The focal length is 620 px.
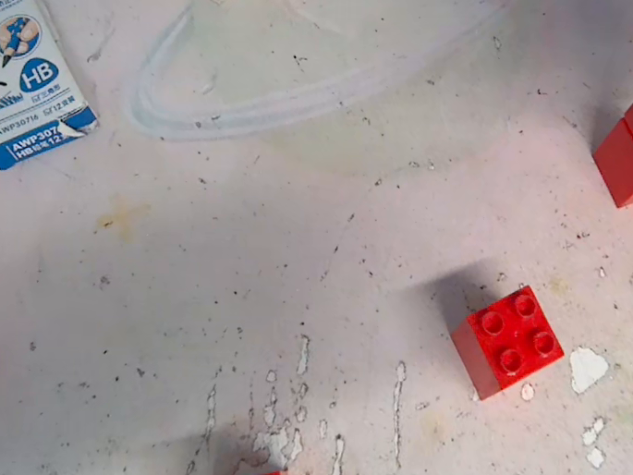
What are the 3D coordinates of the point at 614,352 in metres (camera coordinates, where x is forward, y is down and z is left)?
(0.282, 0.053, -0.144)

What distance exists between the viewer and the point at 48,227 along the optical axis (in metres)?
0.315

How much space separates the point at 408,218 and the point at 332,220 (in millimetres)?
38

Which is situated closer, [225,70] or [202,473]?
[202,473]

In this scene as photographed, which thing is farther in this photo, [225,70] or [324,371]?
[225,70]

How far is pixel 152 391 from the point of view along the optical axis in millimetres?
291

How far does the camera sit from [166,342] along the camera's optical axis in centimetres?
29.6

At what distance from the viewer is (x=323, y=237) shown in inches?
12.07

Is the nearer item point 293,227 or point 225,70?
point 293,227

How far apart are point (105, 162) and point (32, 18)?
0.076 m

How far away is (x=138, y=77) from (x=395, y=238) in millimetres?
153

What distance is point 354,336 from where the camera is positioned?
29.2 cm

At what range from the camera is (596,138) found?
0.315 m

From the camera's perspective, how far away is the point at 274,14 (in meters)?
0.345

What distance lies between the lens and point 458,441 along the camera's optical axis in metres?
0.276

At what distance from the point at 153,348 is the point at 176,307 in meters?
0.019

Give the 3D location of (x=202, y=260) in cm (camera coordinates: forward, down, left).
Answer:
(30.7, 0.9, 5.0)

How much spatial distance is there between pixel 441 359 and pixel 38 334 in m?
0.177

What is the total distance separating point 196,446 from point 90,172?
132 millimetres

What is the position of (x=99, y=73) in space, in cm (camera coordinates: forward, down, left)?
(33.8, -7.9, 10.7)

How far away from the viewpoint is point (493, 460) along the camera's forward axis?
272 mm
